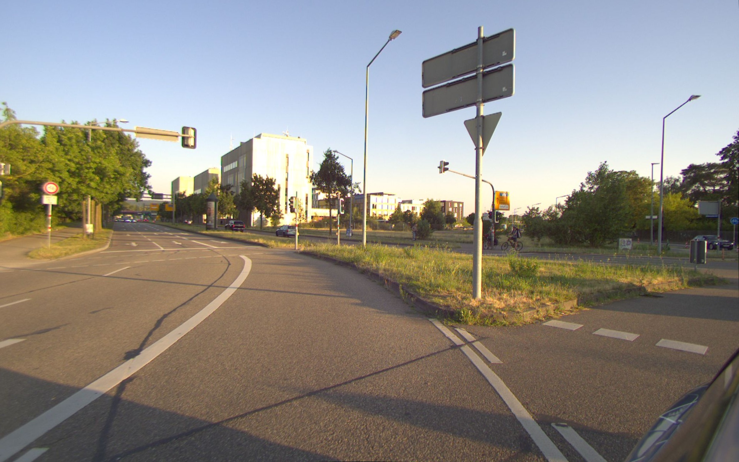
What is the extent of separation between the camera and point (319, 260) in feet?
53.9

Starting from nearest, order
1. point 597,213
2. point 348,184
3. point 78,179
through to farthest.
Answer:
point 78,179 < point 597,213 < point 348,184

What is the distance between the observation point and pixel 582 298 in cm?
767

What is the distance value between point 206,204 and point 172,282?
44.8 metres

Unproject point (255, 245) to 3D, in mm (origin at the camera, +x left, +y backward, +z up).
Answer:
(7620, -26776, -1232)

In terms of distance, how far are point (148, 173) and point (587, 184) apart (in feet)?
186

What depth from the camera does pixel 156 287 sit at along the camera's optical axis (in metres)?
9.53

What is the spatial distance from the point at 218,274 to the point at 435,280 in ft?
22.7

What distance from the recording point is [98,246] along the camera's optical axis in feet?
76.9

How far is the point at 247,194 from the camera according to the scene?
74.9 meters

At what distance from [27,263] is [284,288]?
1282 cm

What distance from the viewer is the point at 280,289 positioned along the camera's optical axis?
9.15 m

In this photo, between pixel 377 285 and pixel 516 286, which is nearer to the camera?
pixel 516 286

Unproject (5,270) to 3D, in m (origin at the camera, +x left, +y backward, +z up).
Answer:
(12.08, -12.87, -1.43)

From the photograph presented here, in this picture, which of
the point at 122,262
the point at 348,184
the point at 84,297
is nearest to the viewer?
the point at 84,297

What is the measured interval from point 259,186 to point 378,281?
224 ft

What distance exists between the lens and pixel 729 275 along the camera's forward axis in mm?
13224

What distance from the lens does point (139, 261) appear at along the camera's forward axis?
620 inches

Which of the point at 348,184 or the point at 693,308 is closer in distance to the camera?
the point at 693,308

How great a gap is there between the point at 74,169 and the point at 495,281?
3047 cm

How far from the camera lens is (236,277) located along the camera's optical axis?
11354mm

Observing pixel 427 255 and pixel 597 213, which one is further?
pixel 597 213

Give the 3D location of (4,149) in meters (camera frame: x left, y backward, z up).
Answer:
(20.96, -22.22, 4.30)
